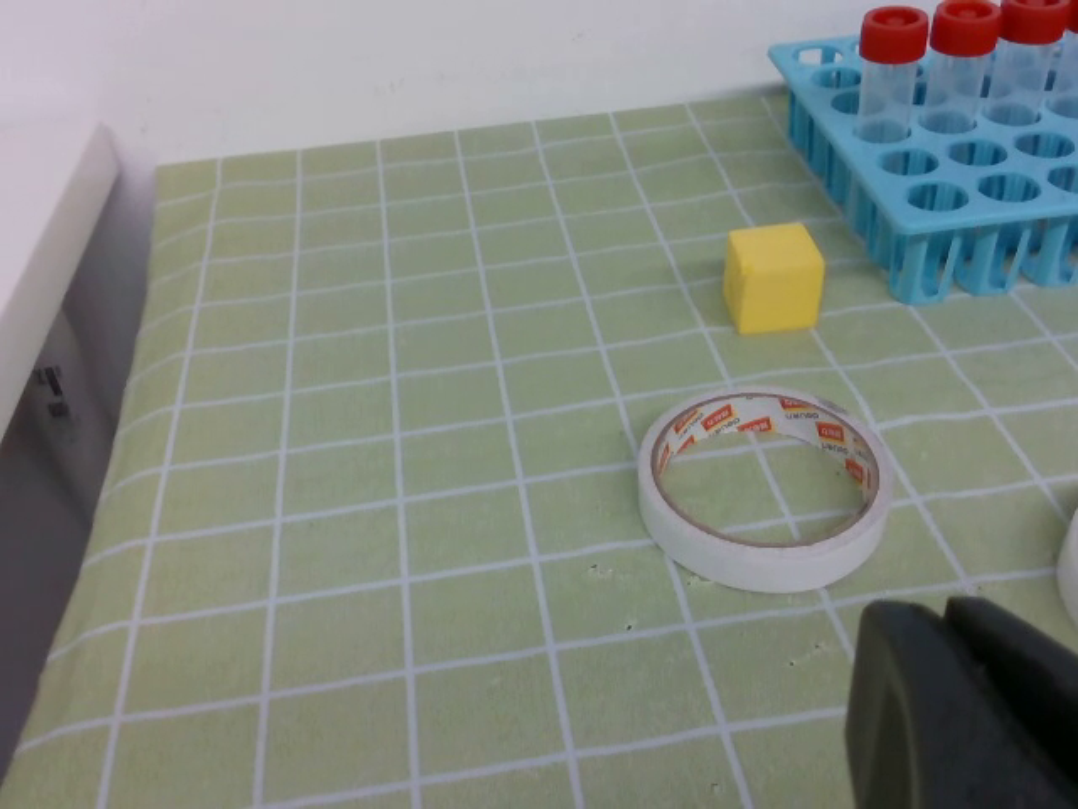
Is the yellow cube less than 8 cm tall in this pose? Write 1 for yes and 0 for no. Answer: 1
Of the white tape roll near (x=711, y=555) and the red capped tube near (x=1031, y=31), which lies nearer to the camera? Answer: white tape roll
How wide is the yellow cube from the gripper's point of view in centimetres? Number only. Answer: 4.7
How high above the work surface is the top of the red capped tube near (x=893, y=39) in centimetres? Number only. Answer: 10.8
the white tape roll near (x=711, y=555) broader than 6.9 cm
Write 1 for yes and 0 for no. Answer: 1
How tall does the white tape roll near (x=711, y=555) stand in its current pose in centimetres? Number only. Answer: 1.9
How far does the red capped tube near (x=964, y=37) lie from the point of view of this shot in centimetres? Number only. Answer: 47.7
